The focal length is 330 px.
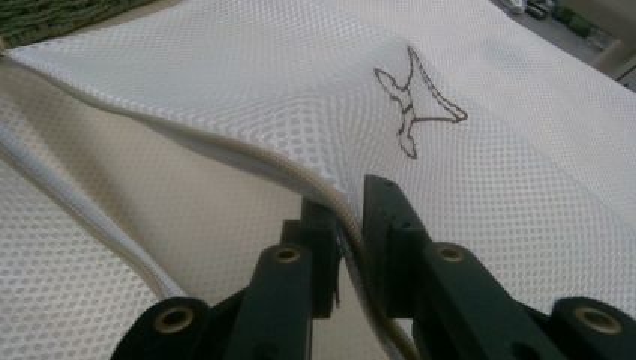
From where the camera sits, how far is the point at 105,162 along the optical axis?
0.174 m

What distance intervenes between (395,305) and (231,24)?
0.223 m

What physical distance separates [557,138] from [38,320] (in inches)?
13.75

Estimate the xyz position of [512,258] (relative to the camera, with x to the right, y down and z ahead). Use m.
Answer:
(0.117, 0.047, 0.194)

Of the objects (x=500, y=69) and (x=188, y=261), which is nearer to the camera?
(x=188, y=261)

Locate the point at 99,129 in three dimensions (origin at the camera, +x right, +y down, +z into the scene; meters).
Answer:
(-0.119, -0.027, 0.176)

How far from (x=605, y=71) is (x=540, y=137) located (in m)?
1.704

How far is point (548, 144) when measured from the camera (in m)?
0.265

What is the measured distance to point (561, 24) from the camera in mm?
2107

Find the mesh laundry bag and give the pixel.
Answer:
(480, 195)

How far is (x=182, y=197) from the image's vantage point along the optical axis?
18.0cm

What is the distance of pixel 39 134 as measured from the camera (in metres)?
0.168

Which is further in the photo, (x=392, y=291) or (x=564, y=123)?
(x=564, y=123)

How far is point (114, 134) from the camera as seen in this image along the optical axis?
17.7 cm

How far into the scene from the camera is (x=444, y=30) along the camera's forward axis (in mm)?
312

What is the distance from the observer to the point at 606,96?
0.316 metres

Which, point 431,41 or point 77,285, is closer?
point 77,285
